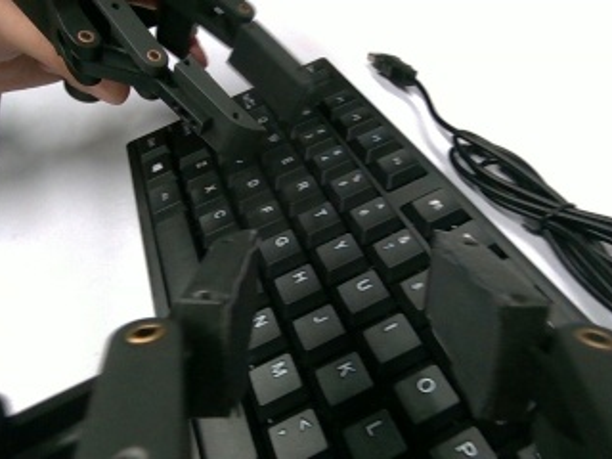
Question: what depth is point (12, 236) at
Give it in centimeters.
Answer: About 22.8 cm

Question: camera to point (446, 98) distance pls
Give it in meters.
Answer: About 0.234 m

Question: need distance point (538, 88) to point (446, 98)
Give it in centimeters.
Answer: About 4.7 cm

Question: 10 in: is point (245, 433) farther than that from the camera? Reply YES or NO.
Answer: NO

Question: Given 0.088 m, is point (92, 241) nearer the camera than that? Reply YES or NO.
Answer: NO

